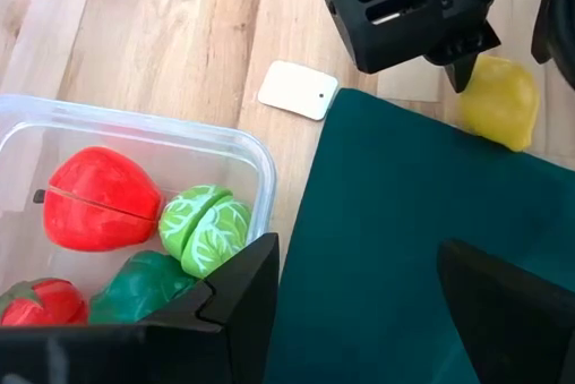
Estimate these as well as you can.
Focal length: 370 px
| fingertip approach distance the dark green cloth seen at (415,185) | 12.6 cm |
| lateral and vertical fingertip move to the red tomato seen at (43,303) | 15.3 cm left and 6.5 cm down |
| the dark green cloth seen at (415,185) L-R distance from jaws | 5.0 cm right |
| the red tomato seen at (43,303) forward separation from the jaw tips along the tool axis | 6.0 cm |
